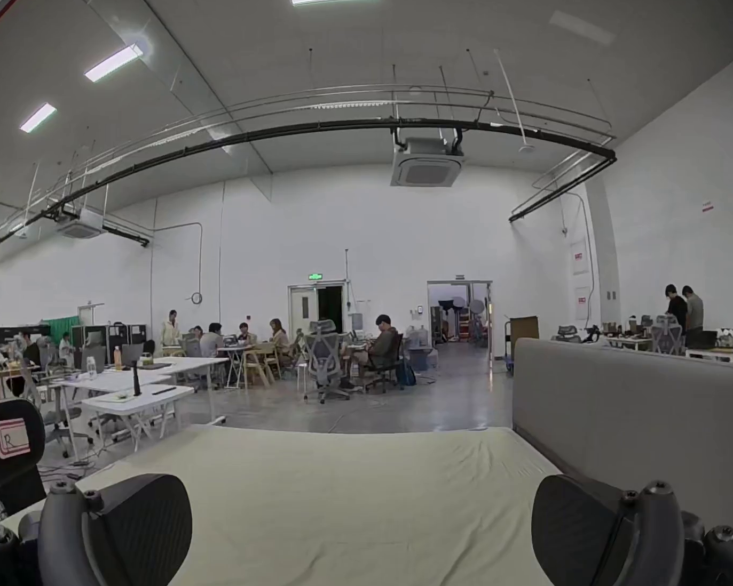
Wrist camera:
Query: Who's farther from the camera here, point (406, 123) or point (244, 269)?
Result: Point (244, 269)
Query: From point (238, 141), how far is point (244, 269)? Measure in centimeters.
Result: Approximately 454cm
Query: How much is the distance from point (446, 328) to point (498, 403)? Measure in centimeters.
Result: Approximately 406cm
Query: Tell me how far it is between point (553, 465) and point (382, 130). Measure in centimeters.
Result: Approximately 696cm
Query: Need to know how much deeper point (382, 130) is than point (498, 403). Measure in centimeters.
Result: Approximately 266cm
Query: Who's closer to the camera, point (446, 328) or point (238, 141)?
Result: Point (238, 141)
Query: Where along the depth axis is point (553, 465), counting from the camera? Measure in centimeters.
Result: Approximately 97cm
